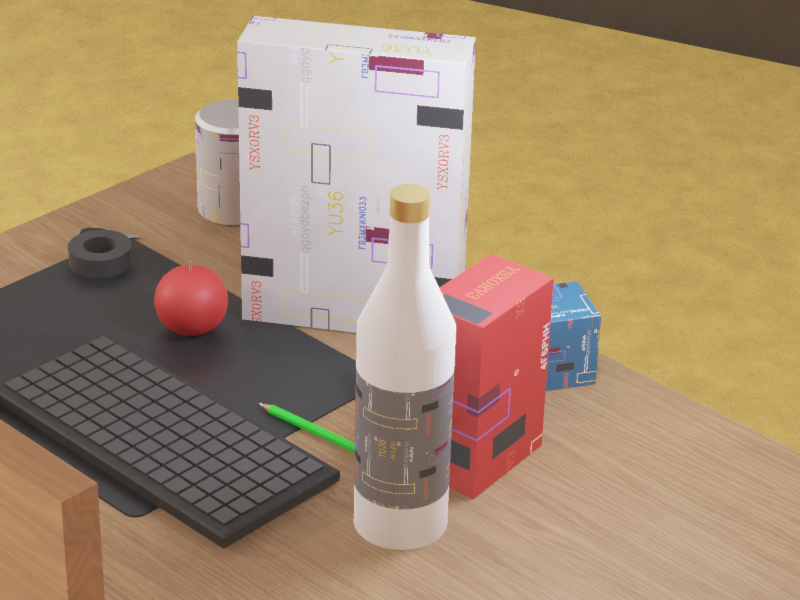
Q1. Quick one: depth of the box near (497, 369) in feet? Return JSON.
A1. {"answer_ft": 5.5}

Q2. How far is the box near (497, 369) to the keyboard near (166, 439) in feet? Return JSON.
A2. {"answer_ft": 1.0}

Q3. please estimate depth for the bottle near (404, 390)
Answer in feet. Return JSON.
A3. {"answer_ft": 5.2}

Q4. How far off is the keyboard near (166, 439) from whoever took this picture in feet? Return JSON.
A4. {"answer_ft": 5.8}

Q5. Compute the depth of the surface at (564, 355) in camera coordinates. Answer in feet. Return JSON.
A5. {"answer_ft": 6.1}

Q6. Which lies at a shorter distance from the camera: the surface at (222, 202) or the surface at (278, 537)? Return JSON.
A6. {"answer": "surface at (278, 537)"}

Q7. Please tell me the depth of the pen near (310, 427) as seen from the camera. Answer in feet. Return JSON.
A7. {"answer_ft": 5.9}

Q8. Relative to the camera, is the surface at (465, 293) farther off than the surface at (610, 3)? Return JSON.
A8. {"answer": false}

